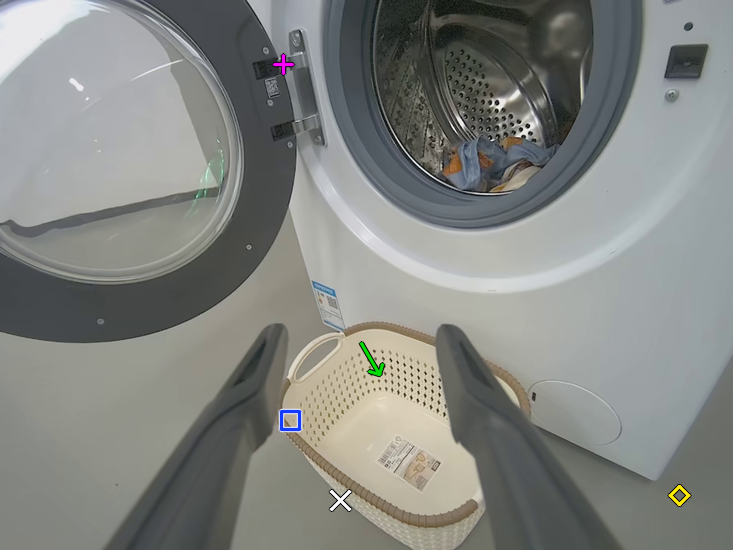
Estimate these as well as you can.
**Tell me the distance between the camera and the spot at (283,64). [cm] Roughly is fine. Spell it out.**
forty-five centimetres

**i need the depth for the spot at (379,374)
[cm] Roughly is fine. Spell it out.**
sixty centimetres

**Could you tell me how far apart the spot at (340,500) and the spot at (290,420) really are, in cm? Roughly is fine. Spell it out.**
twelve centimetres

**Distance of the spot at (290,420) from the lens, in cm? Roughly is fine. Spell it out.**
forty-eight centimetres

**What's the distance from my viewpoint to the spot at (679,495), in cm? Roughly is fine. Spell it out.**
forty-four centimetres

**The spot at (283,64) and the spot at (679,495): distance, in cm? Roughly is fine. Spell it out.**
sixty-nine centimetres

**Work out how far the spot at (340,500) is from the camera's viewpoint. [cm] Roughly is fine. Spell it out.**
forty-eight centimetres

